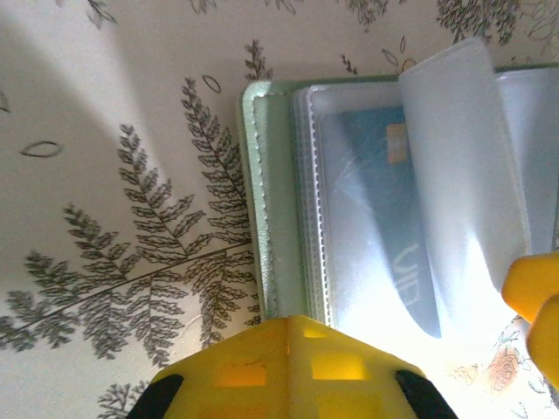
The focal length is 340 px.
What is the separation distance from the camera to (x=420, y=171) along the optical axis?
0.336 feet

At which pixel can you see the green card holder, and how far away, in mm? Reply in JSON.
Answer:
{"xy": [260, 201], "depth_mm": 90}

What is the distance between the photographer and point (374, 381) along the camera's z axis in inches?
2.38

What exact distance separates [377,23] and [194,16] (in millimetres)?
57

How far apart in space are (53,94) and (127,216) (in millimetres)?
29

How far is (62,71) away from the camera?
6.8cm

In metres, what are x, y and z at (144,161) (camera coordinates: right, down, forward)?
(-0.032, -0.011, 0.078)

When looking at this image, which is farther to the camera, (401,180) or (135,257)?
(401,180)

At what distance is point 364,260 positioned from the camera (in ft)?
0.341

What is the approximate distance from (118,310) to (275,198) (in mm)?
47

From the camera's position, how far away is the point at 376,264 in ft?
0.348

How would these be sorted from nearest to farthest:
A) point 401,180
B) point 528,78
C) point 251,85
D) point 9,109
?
point 9,109 → point 251,85 → point 401,180 → point 528,78

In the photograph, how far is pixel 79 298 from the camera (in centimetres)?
7.6

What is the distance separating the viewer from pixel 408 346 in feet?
0.408

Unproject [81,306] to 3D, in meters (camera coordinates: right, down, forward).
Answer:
(-0.045, 0.022, 0.076)

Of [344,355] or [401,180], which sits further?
[401,180]

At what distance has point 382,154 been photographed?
3.96 inches

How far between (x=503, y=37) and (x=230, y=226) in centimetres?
13.1
